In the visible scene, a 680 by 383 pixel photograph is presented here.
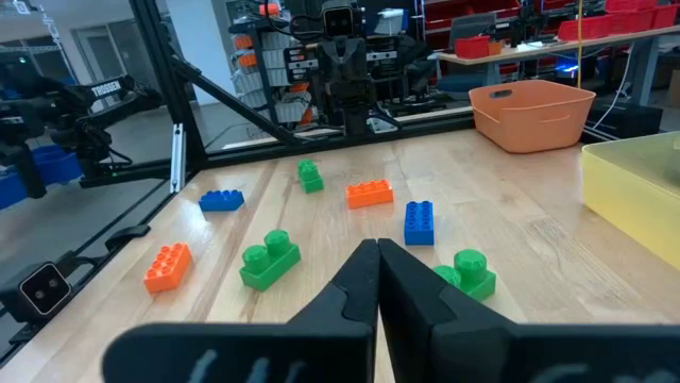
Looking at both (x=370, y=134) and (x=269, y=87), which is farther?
(x=269, y=87)

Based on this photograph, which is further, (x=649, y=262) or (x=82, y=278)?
(x=82, y=278)

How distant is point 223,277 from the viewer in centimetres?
38.3

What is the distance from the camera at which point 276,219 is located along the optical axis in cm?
48.6

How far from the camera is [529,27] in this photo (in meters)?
2.51

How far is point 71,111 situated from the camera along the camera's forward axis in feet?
2.21

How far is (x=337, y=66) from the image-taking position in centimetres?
50.5

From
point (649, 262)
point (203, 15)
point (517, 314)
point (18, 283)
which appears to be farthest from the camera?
point (203, 15)

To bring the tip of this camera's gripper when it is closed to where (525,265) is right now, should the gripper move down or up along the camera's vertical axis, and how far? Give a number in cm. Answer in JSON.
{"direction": "down", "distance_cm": 5.0}

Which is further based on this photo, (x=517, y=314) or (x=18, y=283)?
(x=18, y=283)

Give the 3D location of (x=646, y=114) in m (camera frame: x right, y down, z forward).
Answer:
(2.153, -0.562, 2.404)

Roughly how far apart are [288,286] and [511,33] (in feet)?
9.07

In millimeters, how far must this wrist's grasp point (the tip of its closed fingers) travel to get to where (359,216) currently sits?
350

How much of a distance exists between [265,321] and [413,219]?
0.19m

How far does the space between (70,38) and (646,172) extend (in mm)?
5369

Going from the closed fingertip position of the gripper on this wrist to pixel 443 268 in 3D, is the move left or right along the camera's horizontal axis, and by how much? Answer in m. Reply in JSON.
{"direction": "right", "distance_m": 0.074}

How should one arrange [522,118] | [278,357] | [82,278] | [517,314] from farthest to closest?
[522,118] → [82,278] → [517,314] → [278,357]

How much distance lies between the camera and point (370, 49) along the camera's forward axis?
54.6 centimetres

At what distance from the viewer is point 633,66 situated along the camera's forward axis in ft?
8.49

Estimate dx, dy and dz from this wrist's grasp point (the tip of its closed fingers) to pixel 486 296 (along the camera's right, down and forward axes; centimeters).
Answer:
(11.3, 6.9, 18.4)

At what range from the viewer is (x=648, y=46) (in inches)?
96.72

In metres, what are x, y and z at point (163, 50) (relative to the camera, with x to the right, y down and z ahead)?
(-0.342, -0.274, 0.652)

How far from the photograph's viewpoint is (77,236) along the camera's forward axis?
278.5 centimetres

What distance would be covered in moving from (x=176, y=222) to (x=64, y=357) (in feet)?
0.80

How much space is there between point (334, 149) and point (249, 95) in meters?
2.56

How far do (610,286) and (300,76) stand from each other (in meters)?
0.48

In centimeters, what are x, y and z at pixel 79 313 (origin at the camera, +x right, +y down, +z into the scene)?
(-28.3, 12.9, 36.6)
